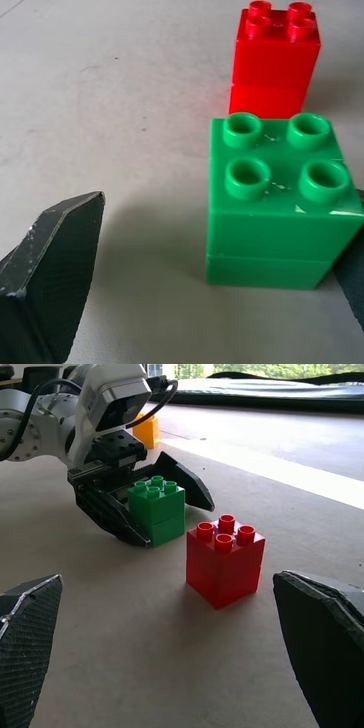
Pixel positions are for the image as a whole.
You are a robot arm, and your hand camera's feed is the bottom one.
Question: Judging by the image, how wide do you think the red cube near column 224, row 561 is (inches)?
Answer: 1.7in.

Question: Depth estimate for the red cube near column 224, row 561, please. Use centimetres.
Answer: 15.7cm.

